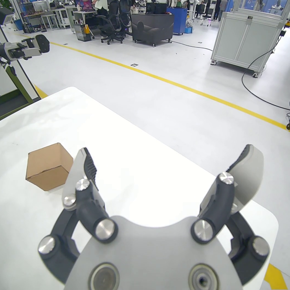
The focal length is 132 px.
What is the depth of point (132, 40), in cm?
326.5
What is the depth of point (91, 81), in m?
1.82
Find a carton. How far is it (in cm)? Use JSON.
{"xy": [48, 170], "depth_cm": 30.0}
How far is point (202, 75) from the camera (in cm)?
229.6
